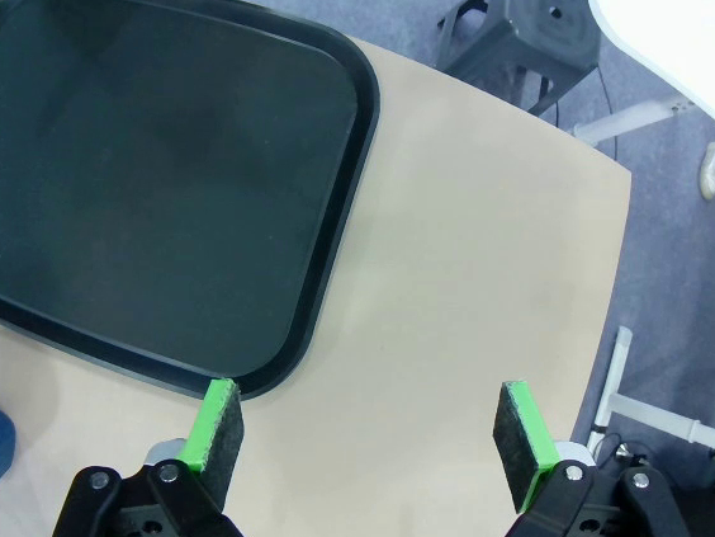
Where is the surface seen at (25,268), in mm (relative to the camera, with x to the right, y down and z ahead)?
(-237, 0, 268)

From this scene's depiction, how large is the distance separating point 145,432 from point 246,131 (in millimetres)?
222

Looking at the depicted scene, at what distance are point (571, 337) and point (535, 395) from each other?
0.190 ft

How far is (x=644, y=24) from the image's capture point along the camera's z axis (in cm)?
37.8

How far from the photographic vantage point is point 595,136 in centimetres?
77.6

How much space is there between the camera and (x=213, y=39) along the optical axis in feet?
0.96

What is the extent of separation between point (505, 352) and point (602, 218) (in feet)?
0.49

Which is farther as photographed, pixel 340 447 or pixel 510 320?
pixel 510 320

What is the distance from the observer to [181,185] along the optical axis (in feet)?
0.95

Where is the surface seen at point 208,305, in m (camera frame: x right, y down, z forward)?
(-0.100, 0.024, 0.295)

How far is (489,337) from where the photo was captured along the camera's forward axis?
0.34 meters

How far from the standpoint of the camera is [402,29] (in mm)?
1199

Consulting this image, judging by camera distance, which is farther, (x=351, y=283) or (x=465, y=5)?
(x=465, y=5)

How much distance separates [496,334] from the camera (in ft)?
1.11

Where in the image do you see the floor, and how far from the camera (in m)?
(681,210), 1.411 m

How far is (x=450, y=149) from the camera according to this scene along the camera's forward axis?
1.091ft

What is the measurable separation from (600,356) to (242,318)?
1.37 m

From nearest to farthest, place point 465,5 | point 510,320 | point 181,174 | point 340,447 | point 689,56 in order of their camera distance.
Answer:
point 181,174 → point 340,447 → point 510,320 → point 689,56 → point 465,5
